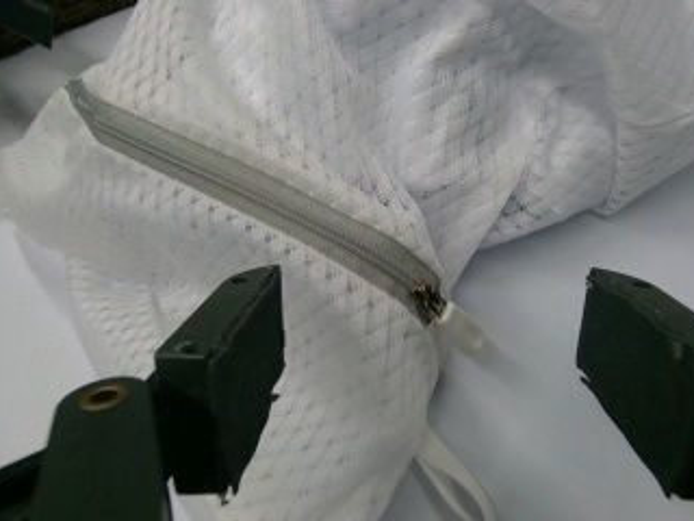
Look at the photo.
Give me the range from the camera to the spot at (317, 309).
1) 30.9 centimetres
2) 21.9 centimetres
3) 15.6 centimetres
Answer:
3)
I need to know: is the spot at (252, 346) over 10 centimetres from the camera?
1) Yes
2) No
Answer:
2)
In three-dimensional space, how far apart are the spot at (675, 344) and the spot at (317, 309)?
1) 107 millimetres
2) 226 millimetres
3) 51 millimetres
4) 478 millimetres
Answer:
1)
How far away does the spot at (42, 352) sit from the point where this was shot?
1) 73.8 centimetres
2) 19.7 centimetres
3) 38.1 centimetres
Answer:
2)
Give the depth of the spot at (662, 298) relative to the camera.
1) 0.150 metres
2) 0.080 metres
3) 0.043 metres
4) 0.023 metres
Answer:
2)
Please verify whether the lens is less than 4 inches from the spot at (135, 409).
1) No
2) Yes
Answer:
2)
